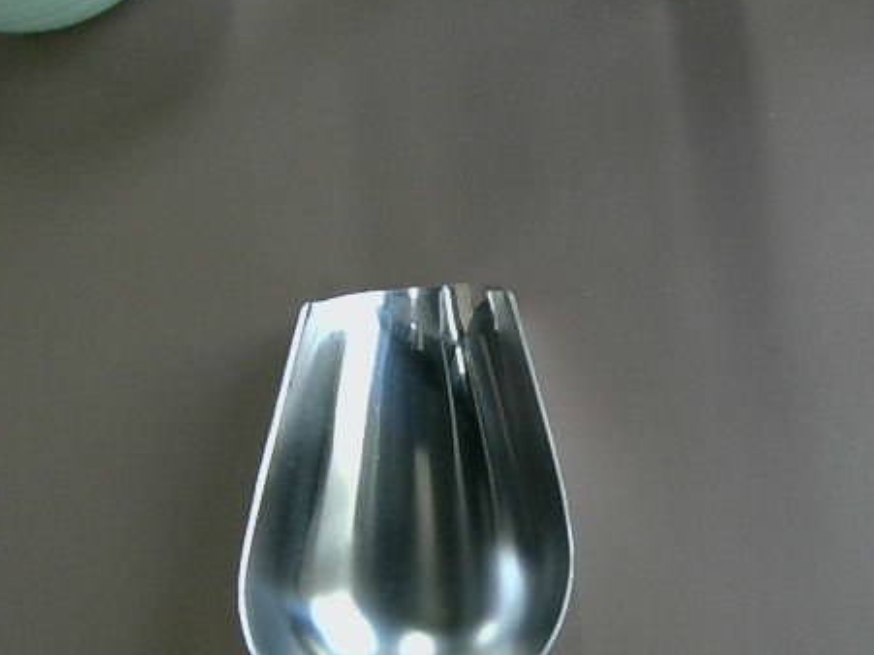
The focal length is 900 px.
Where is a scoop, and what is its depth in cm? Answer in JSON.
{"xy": [407, 551], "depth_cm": 27.6}
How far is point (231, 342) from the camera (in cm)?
31.1
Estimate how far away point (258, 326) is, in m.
0.31
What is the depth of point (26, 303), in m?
0.32
